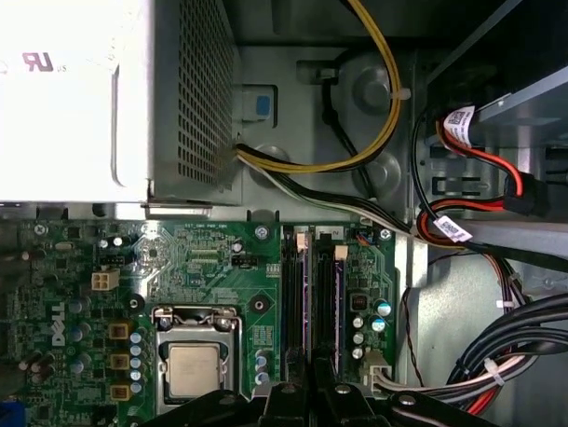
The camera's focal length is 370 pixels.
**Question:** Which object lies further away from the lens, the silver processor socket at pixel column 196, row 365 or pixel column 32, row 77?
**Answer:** silver processor socket at pixel column 196, row 365

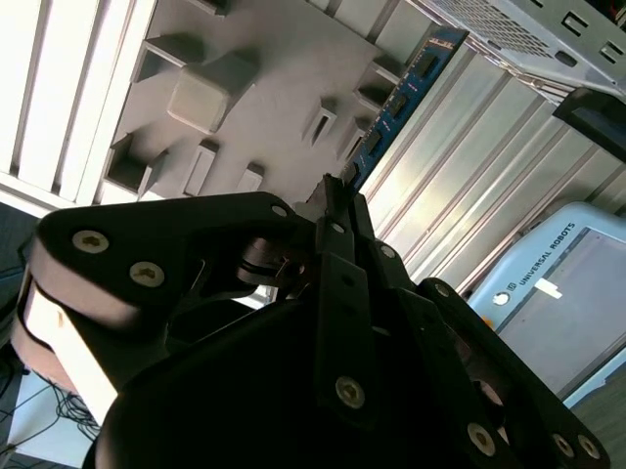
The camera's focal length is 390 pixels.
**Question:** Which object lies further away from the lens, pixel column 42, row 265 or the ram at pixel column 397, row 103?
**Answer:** ram at pixel column 397, row 103

